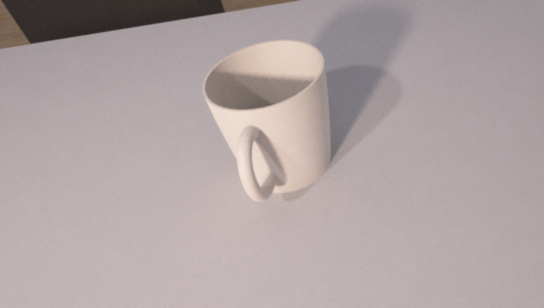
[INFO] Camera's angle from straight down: 49 deg
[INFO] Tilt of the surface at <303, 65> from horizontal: 87 deg
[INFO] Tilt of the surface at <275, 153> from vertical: 5 deg
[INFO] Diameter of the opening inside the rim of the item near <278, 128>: 8.5 centimetres
